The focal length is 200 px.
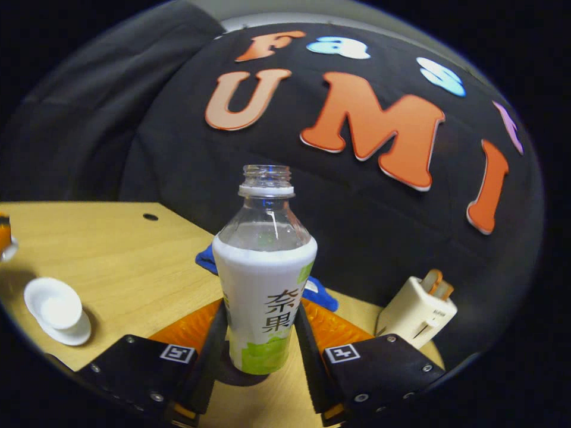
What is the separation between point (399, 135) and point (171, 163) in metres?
0.739

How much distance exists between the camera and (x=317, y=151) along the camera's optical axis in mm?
429

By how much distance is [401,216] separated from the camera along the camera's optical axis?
37.4 centimetres

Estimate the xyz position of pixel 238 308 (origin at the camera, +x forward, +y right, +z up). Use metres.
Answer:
(0.090, -0.024, -0.058)

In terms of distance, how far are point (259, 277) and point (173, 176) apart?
2.237 feet

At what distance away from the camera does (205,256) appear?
11.87 inches

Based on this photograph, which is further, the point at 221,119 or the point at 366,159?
the point at 221,119

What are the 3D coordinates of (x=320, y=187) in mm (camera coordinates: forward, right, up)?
(434, 83, 69)

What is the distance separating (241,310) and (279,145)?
452mm

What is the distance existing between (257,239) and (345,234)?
373 millimetres

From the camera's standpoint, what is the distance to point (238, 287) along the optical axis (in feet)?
0.275

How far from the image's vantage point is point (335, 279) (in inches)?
17.35

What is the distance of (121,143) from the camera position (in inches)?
20.98

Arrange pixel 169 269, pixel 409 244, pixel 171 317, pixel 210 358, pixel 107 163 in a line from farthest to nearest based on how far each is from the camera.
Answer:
1. pixel 107 163
2. pixel 409 244
3. pixel 169 269
4. pixel 171 317
5. pixel 210 358

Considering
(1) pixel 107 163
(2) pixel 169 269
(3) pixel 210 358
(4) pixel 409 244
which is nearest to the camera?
(3) pixel 210 358

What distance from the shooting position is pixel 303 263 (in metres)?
0.086

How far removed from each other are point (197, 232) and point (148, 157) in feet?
1.781

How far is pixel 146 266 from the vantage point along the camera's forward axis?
24.4cm

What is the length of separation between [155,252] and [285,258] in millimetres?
335

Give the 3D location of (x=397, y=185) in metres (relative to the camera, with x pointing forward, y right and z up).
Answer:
(0.372, 0.253, 0.073)

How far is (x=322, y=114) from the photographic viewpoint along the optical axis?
1.359 feet

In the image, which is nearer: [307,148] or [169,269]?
[169,269]
